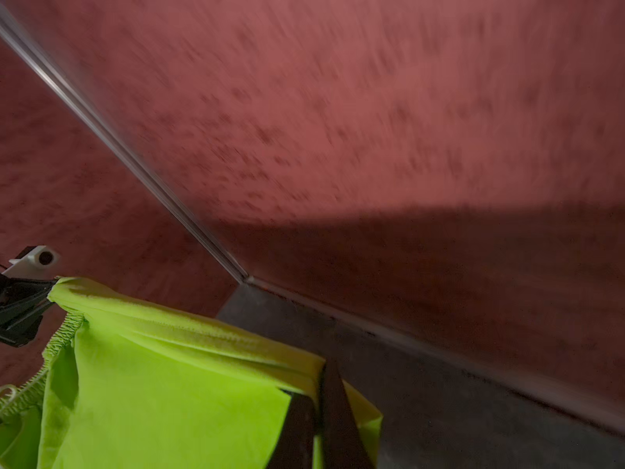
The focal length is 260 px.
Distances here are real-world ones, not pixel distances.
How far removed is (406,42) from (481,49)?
0.044 metres

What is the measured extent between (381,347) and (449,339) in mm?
134

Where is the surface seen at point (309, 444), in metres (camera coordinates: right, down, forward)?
(-0.001, 0.047, 0.064)

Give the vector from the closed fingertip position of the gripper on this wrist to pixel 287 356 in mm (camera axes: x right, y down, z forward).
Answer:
(-9, -6, 2)

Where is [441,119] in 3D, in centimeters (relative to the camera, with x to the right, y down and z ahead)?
(9.5, -8.0, 19.2)

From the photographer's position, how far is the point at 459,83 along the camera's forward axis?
16.9 cm

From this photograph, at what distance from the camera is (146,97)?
0.410m

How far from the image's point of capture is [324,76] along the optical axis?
21.5 centimetres

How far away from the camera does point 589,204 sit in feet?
0.593

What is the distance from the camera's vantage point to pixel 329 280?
54.9 centimetres

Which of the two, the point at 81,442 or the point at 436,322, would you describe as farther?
the point at 436,322

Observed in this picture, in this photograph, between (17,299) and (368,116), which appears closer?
(368,116)

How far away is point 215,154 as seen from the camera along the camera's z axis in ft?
1.360

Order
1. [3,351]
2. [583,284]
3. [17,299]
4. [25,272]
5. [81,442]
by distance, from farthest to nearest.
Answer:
[3,351] → [25,272] → [17,299] → [583,284] → [81,442]

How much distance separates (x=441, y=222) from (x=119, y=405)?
300 millimetres

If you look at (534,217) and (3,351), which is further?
(3,351)

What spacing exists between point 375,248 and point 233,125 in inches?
9.43

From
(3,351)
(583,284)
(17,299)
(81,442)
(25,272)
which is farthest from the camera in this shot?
(3,351)

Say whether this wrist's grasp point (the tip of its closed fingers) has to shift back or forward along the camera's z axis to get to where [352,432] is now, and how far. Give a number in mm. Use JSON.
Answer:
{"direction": "back", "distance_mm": 29}

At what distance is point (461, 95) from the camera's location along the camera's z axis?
0.568 feet

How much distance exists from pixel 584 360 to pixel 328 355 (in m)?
0.405

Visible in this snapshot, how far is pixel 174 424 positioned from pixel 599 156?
0.958 feet

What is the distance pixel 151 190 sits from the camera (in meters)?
0.742

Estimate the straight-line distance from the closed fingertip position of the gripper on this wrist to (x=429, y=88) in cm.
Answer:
18.6

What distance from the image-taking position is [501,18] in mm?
138

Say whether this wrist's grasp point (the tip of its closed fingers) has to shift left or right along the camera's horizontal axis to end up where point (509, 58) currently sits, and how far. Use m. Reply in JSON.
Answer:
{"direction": "right", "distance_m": 0.113}

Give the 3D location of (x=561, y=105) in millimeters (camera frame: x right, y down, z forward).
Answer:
(145, -71, 151)
